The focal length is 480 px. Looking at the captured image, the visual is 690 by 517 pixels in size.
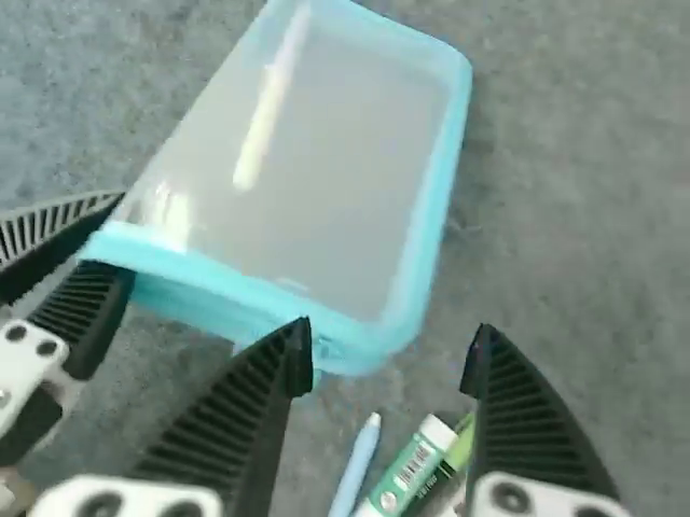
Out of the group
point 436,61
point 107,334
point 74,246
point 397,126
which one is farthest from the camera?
point 436,61

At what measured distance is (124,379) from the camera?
0.905ft

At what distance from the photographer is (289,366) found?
11.7 centimetres

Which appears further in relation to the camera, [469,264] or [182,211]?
[469,264]

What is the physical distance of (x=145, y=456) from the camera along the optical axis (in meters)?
0.081

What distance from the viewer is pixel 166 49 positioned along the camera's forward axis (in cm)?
28.9

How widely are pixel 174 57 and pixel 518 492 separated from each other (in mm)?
296

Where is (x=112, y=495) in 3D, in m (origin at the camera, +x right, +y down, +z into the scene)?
(-0.036, 0.035, 0.072)

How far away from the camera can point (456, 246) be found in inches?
11.58

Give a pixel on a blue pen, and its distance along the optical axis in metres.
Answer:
[362, 459], 0.274 metres

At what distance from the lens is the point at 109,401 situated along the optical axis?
275mm

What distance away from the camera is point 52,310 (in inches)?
6.70

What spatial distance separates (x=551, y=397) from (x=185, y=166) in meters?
0.178

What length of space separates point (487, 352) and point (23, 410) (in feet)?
0.453

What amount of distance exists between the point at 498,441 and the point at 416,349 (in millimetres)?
200

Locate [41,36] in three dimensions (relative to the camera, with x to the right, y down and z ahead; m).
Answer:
(-0.184, -0.131, 0.284)

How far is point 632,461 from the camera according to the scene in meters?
0.293

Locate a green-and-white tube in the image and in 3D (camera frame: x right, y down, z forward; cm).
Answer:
[415, 470], at (3.3, 11.5, 26.6)

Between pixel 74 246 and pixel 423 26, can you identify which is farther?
pixel 423 26
